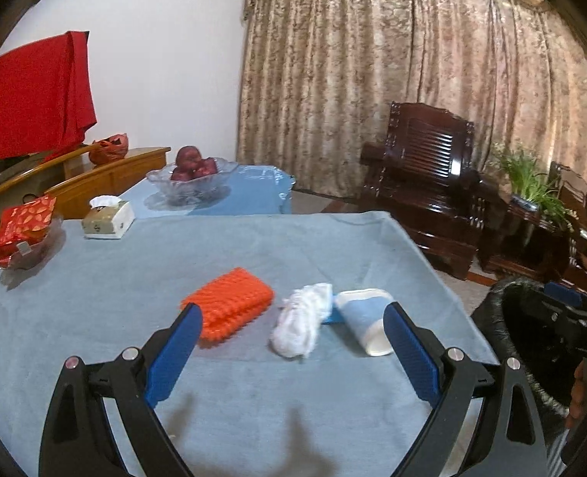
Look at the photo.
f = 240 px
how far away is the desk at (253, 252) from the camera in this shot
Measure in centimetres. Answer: It's roughly 39.9 centimetres from the lens.
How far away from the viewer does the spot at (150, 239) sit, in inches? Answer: 16.5 inches, roughly.
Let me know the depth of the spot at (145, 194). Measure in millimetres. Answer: I'd estimate 666 millimetres.
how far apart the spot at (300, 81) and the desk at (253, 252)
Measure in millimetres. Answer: Around 2118 millimetres, point to point.
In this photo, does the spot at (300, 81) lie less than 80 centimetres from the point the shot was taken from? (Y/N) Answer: N
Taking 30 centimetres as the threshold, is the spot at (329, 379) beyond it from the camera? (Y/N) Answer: N
